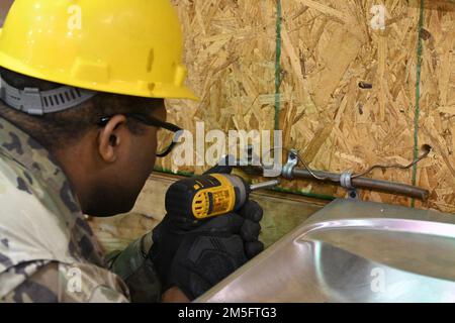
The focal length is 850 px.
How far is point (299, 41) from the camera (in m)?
1.134
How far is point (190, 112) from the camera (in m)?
1.269
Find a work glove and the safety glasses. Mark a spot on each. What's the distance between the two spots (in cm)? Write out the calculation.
Work glove: pixel (204, 247), depth ≈ 96.8 cm
Safety glasses: pixel (163, 131), depth ≈ 132.1 cm
Difference across the image ≈ 16.3 cm
Depth difference = 132.1 - 96.8 = 35.3 cm
Straight-line distance = √(difference across the image² + depth difference²) = √(16.3² + 35.3²) = 38.9 cm
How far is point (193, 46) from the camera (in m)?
1.240
